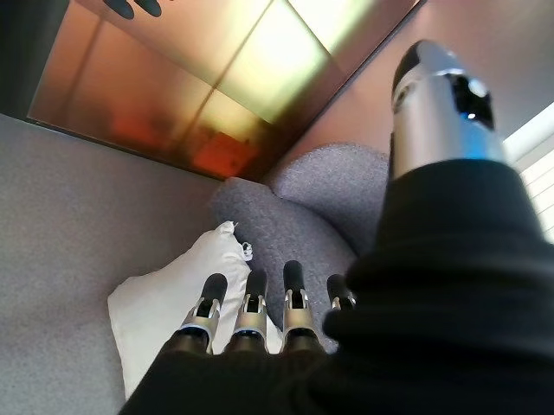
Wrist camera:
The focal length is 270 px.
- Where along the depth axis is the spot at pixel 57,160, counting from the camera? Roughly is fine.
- about 36 inches
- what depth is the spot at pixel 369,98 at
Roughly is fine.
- about 55 inches
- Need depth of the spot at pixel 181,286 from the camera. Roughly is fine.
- about 25 inches
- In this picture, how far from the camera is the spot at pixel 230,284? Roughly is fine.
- about 25 inches
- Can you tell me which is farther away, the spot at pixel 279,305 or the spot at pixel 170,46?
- the spot at pixel 170,46
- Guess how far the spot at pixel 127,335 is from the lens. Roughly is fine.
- about 25 inches
